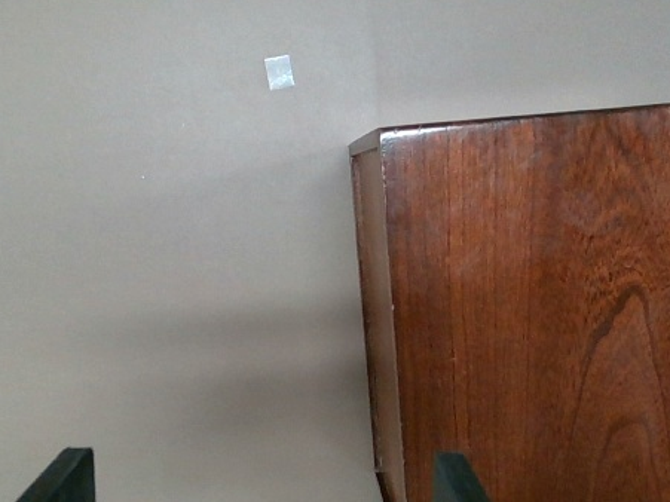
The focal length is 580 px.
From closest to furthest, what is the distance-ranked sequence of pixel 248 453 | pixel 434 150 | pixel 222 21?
1. pixel 434 150
2. pixel 222 21
3. pixel 248 453

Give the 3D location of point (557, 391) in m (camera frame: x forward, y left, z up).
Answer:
(0.384, -0.145, -0.092)

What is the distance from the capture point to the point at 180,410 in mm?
583

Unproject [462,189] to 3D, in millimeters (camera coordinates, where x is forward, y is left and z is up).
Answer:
(362, -79, 38)

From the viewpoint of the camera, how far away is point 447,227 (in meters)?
0.36

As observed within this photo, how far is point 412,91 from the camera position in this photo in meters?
0.56

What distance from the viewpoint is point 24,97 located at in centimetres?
53.4

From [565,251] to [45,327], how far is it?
483mm

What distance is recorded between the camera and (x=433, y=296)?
1.211 feet

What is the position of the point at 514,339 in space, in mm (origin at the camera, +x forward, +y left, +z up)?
(377, -115, -57)

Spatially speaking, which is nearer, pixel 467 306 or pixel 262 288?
pixel 467 306

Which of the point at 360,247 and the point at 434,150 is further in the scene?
the point at 360,247

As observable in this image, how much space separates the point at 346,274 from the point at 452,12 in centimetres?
27.2

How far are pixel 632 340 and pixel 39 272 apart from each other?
0.52m

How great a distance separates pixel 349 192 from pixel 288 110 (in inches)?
3.89

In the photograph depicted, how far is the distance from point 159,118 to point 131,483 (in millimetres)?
377

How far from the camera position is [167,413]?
583mm

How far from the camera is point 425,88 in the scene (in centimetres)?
56.2

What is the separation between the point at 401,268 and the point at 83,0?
0.41m

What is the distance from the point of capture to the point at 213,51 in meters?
0.54

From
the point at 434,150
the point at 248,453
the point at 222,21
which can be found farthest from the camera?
the point at 248,453

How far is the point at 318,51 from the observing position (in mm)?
550

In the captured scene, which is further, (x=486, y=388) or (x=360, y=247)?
(x=360, y=247)
